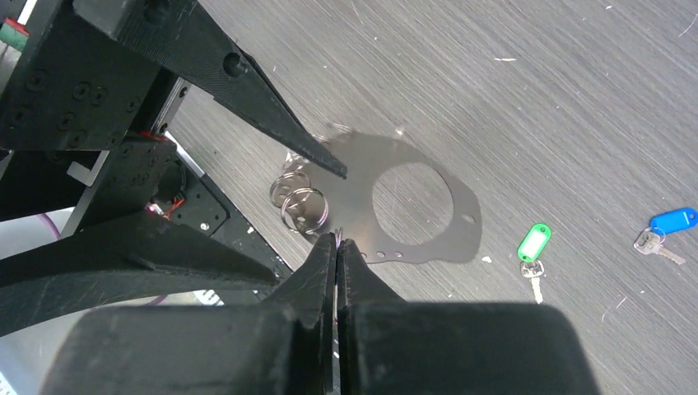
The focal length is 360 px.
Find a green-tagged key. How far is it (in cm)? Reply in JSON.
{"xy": [539, 234], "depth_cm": 41.5}
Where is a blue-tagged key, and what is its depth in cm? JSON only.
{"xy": [675, 221], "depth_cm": 38.8}
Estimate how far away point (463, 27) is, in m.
0.432
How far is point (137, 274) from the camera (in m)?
0.133
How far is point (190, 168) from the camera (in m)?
0.495
